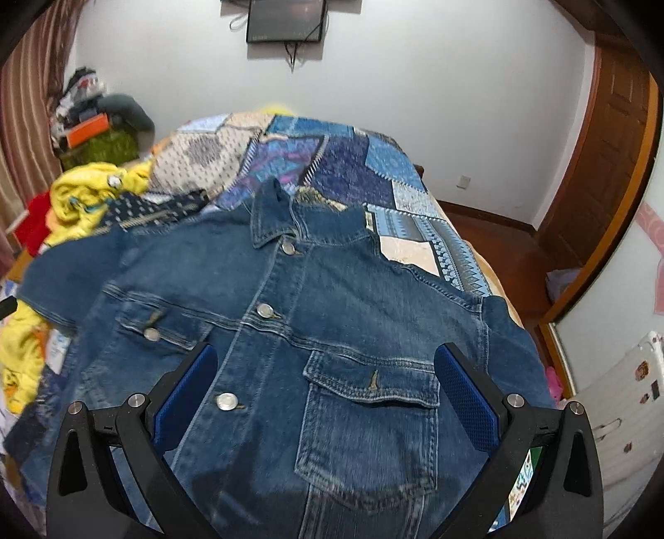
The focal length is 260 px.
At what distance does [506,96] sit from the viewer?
1.015m

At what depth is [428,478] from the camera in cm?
14.1

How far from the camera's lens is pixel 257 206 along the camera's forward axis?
0.350 m

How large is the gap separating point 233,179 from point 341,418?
585mm

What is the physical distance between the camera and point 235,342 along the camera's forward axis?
0.232m

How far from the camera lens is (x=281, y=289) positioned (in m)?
0.290

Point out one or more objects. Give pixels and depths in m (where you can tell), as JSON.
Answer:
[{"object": "wooden door", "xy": [602, 166]}, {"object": "patchwork bed cover", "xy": [332, 166], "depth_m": 0.562}, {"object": "blue denim jacket", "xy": [316, 332], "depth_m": 0.260}]

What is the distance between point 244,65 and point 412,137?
43.16 inches

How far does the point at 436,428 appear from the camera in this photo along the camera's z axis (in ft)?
0.617

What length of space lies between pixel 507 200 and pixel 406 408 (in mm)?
2073

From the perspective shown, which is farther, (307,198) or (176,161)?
(176,161)

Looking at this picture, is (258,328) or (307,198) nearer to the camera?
(258,328)

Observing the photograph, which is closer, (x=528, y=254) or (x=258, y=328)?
(x=258, y=328)

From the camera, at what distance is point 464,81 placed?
1.022m

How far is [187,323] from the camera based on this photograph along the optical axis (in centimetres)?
24.0

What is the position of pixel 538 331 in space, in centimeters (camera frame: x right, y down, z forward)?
(112.0, 29.2, 96.3)

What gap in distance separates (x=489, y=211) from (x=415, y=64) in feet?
4.073

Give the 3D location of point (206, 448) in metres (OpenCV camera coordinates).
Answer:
(-0.086, 0.127, 0.142)
